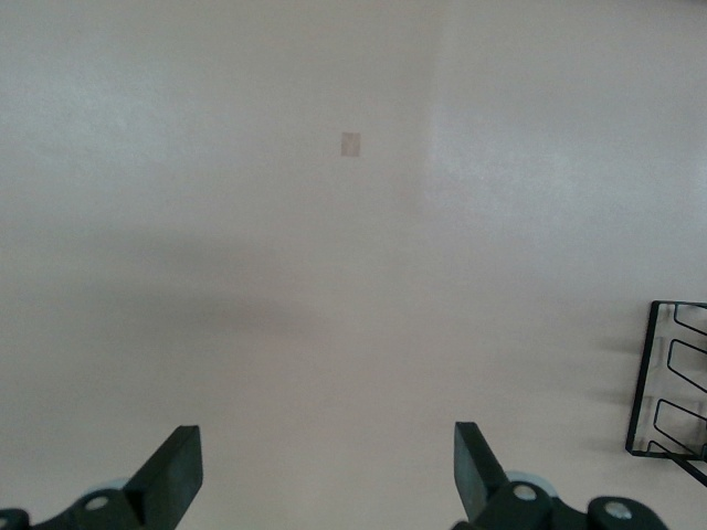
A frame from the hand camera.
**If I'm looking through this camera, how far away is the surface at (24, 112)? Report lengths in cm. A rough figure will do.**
55

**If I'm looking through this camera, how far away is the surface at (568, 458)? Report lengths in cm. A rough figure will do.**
62

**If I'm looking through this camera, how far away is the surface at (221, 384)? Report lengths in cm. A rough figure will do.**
60

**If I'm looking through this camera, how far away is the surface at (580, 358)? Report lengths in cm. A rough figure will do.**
60

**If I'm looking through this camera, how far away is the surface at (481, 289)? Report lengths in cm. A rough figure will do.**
58

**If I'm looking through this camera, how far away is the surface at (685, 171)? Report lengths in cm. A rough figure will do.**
55

